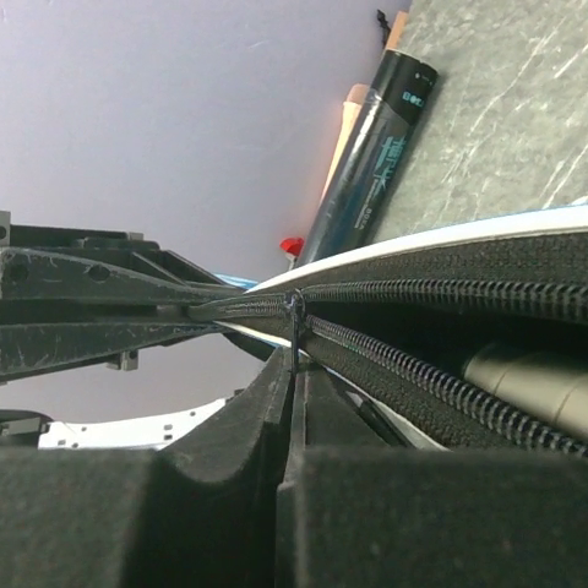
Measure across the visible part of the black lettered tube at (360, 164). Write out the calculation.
Actual span ≈ 6.7 cm
Edges: (342, 156), (393, 178)
Apparent span = √((393 − 342)² + (178 − 156)²) = 56 px
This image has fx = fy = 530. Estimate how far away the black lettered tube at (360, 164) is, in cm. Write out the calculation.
Distance = focal length × actual span / apparent span = 530 × 6.7 / 56 = 63.4 cm
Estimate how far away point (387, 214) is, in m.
0.656
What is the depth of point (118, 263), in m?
0.280
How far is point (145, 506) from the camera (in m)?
0.033
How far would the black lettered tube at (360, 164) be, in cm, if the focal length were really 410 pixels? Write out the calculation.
Distance = focal length × actual span / apparent span = 410 × 6.7 / 56 = 49.1 cm
